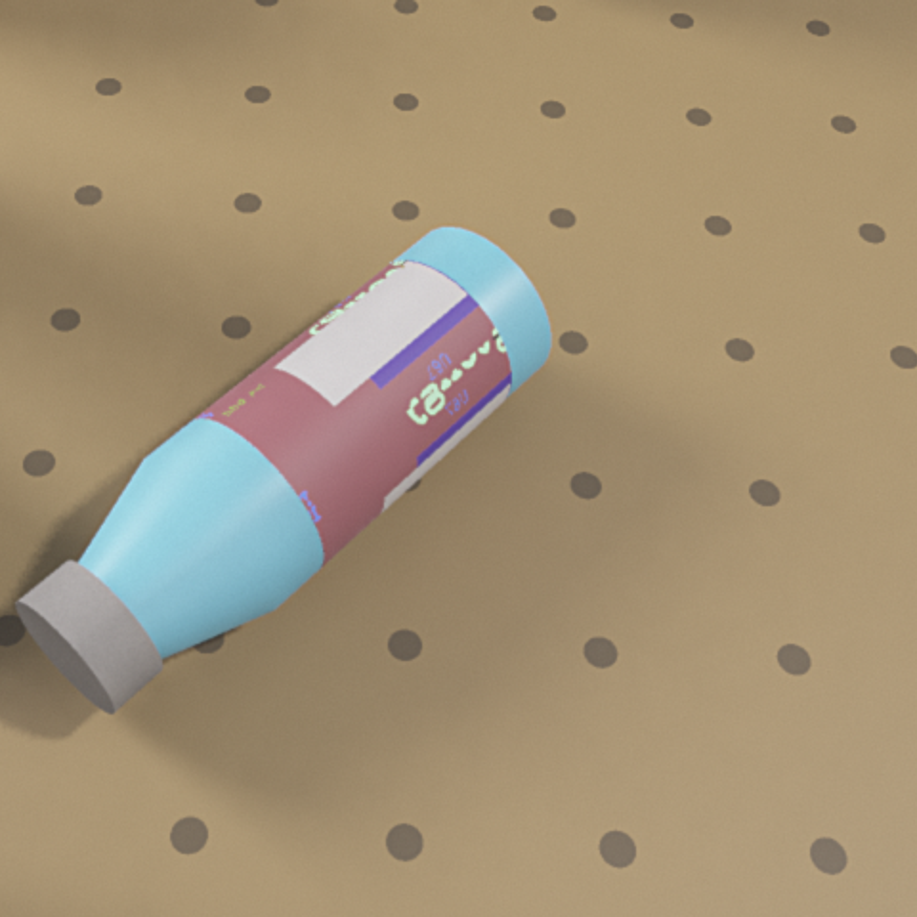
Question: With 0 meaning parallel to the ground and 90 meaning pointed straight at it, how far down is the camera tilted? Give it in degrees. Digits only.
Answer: 56

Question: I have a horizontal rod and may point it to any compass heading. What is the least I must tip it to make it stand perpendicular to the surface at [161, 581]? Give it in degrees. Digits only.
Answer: 58

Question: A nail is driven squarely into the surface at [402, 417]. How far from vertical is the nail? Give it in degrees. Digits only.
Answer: 45

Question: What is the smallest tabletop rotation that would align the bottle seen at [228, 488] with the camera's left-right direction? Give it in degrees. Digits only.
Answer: 49

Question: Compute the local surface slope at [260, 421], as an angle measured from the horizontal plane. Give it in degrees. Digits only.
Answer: 7

